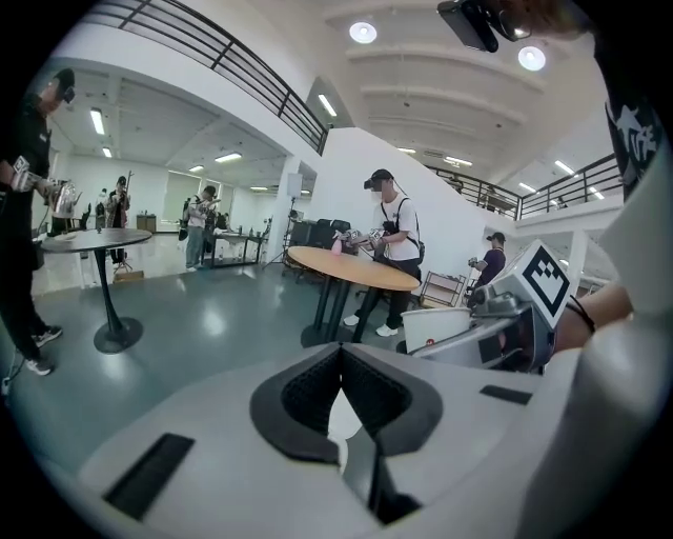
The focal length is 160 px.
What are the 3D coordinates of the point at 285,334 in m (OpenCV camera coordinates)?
(-0.456, 0.581, 1.281)

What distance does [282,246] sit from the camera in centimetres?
326.6

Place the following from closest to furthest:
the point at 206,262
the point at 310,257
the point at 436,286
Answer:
the point at 310,257, the point at 206,262, the point at 436,286

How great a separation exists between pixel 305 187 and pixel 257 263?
153.70 inches

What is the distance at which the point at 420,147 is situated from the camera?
5.563 m

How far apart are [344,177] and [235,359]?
3720 millimetres

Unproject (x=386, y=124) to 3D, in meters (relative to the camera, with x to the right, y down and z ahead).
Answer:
(1.904, -5.620, 4.830)

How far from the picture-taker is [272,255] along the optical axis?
10.375ft

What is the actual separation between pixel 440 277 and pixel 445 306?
576mm

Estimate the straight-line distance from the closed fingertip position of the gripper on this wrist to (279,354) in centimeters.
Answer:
118.5

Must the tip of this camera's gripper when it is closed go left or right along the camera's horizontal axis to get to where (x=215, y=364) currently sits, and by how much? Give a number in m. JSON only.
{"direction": "left", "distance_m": 0.799}

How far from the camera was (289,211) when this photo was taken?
3.121 meters

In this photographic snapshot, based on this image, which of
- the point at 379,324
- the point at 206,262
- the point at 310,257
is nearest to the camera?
the point at 310,257

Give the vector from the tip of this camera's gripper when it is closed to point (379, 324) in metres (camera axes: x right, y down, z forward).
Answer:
(0.492, 0.644, 1.722)

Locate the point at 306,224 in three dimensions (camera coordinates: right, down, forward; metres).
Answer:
(-0.611, -0.833, 2.989)

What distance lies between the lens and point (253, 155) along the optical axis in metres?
3.279

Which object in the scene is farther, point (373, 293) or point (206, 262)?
point (206, 262)

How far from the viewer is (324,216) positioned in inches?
140.94

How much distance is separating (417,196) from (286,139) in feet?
9.126

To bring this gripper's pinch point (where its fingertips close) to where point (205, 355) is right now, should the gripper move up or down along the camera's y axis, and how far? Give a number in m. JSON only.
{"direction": "down", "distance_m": 0.542}

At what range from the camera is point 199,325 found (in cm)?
102.2

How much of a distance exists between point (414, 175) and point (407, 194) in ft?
1.468

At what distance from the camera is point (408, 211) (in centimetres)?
140.0

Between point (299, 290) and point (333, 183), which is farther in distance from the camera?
point (333, 183)

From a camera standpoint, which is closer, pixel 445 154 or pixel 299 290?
pixel 299 290

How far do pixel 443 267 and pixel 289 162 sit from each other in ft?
12.342

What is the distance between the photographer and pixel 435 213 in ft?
8.972
